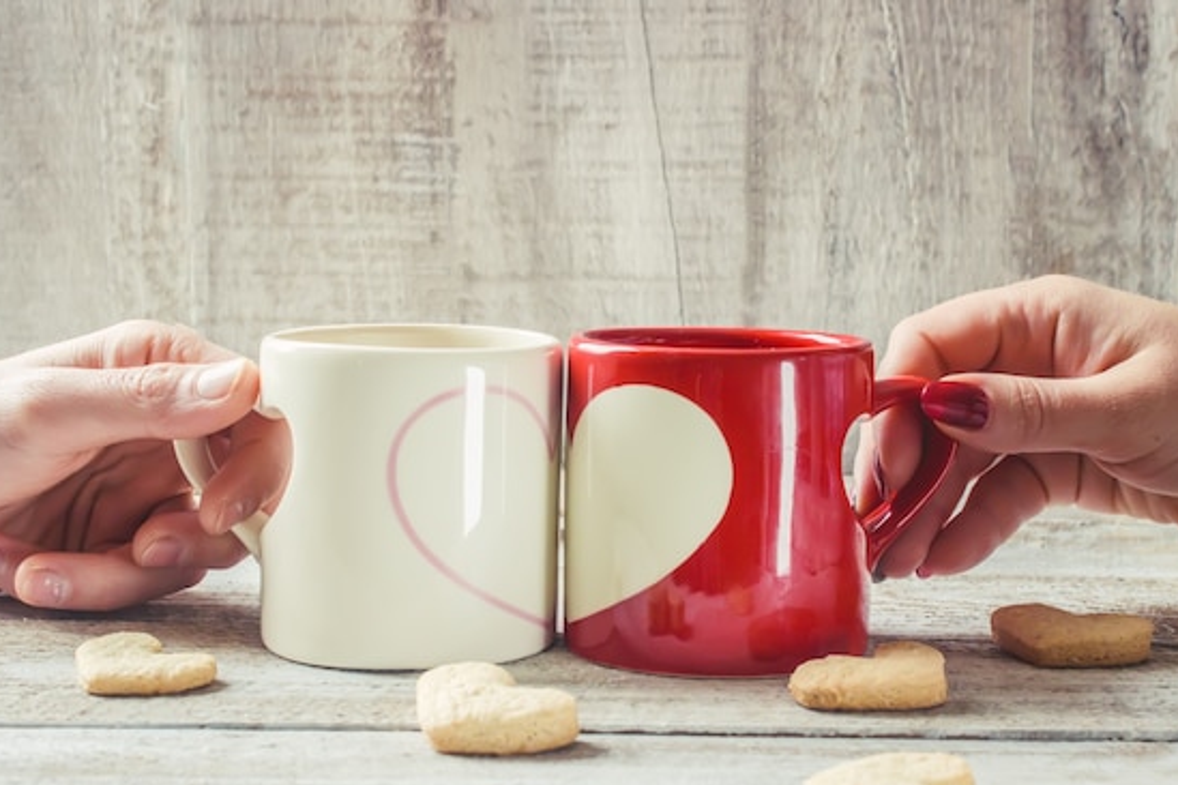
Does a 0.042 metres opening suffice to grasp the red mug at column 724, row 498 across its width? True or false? False
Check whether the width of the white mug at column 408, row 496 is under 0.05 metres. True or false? False
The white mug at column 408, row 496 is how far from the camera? The camera is 0.615 metres from the white mug at column 408, row 496.
